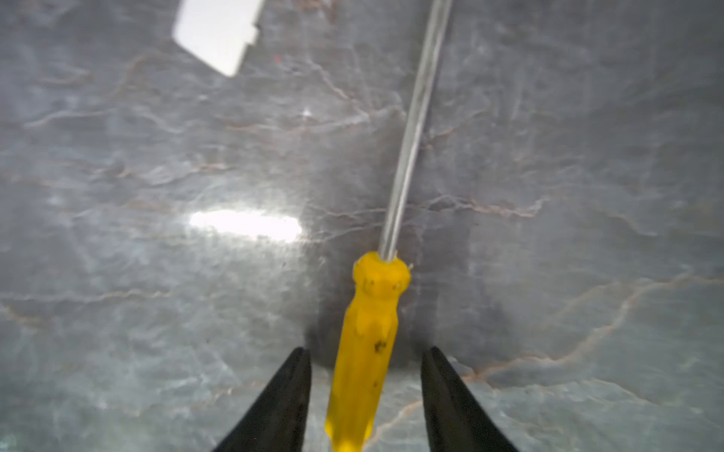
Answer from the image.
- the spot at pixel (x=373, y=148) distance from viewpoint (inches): 3
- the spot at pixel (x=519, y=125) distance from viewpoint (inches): 3
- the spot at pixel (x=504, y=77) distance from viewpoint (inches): 3
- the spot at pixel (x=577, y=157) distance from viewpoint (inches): 3
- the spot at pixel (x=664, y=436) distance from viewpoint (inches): 4
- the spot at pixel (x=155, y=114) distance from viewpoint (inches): 3
